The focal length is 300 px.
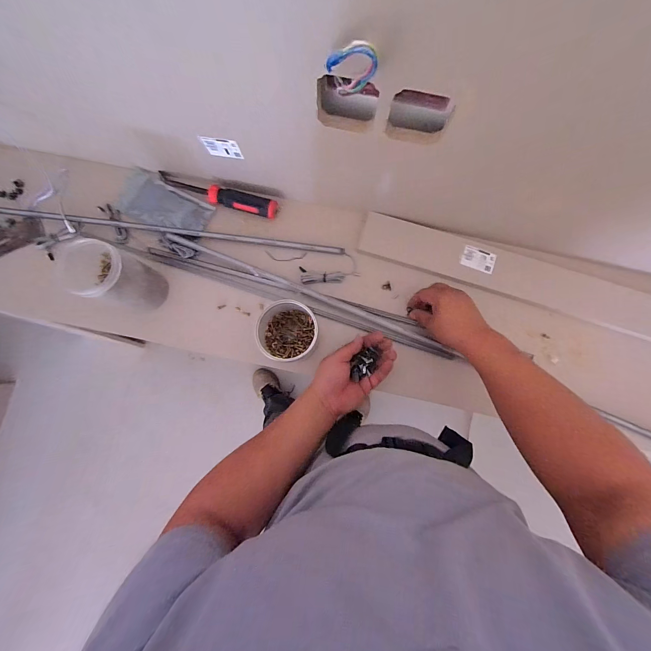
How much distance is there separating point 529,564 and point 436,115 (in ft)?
1.545

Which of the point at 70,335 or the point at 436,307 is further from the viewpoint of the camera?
the point at 70,335

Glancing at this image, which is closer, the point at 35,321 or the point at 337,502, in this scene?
the point at 337,502

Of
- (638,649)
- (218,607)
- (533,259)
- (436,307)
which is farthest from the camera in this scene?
(533,259)

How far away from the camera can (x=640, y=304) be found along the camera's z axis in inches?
23.68

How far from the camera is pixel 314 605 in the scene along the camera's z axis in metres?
0.213

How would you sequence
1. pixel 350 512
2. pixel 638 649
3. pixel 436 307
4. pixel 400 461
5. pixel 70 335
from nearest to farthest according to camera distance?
pixel 638 649, pixel 350 512, pixel 400 461, pixel 436 307, pixel 70 335

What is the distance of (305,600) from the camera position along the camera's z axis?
216 mm

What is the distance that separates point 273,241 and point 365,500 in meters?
0.459

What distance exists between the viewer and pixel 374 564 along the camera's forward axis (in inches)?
9.61

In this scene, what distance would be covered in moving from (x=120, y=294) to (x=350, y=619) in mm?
512

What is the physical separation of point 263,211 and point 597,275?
0.697m

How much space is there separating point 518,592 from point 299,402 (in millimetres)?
329

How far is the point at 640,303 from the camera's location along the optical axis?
1.974 ft

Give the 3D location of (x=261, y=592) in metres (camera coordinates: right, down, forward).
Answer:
(-0.049, 0.202, 0.227)

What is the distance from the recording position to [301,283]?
57.1 cm

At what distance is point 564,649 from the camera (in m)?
0.175

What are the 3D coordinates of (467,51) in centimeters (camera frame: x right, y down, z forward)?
(30.4, -58.4, 63.9)

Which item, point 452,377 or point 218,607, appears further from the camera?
point 452,377

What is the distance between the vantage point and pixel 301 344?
544 millimetres

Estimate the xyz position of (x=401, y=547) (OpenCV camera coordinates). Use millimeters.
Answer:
(66, 191, 259)

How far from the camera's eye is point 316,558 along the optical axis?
0.252 m

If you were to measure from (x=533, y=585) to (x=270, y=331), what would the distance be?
45.6 centimetres
